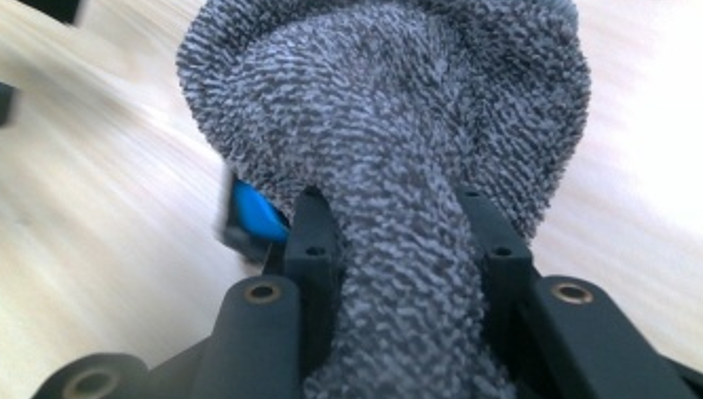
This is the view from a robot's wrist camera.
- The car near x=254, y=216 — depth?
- About 17.5 cm
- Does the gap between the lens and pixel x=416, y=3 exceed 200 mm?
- No
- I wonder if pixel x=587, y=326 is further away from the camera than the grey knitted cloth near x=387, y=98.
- No
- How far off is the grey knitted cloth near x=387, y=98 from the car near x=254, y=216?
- About 9.9 cm
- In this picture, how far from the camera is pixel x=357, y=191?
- About 8.3 cm
